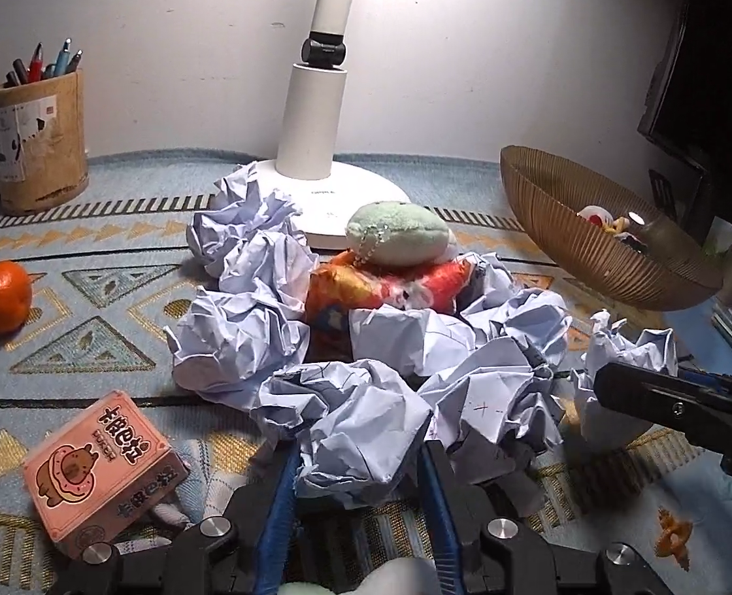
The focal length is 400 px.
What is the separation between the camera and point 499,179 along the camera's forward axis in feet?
1.539

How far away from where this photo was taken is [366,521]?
0.136 meters

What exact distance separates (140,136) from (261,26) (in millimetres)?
163

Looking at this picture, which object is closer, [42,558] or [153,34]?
[42,558]

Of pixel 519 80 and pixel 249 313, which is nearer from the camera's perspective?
pixel 249 313

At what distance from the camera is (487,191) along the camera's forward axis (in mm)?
459

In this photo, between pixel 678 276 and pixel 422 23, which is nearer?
pixel 678 276

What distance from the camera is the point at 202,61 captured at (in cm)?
31.9

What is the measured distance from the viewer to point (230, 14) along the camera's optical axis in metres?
0.296

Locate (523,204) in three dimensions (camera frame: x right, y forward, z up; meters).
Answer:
(0.134, 0.322, 0.083)

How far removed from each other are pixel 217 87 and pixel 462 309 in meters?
0.315

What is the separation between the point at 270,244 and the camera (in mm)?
187

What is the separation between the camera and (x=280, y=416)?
11.6 cm

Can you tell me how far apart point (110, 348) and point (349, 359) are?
0.126m

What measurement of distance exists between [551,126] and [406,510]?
0.485 metres

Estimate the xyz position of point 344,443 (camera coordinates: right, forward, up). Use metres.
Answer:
(-0.006, 0.106, -0.040)

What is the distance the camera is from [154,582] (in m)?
0.056

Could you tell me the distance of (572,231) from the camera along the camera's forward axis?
27.8 centimetres

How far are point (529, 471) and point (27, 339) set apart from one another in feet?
0.903

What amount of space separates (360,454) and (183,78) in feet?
1.257

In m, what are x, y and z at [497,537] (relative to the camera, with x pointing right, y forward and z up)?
(0.028, 0.069, -0.049)

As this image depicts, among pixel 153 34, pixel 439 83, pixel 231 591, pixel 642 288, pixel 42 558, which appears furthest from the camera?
pixel 439 83

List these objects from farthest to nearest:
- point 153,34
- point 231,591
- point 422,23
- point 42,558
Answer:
1. point 422,23
2. point 153,34
3. point 42,558
4. point 231,591
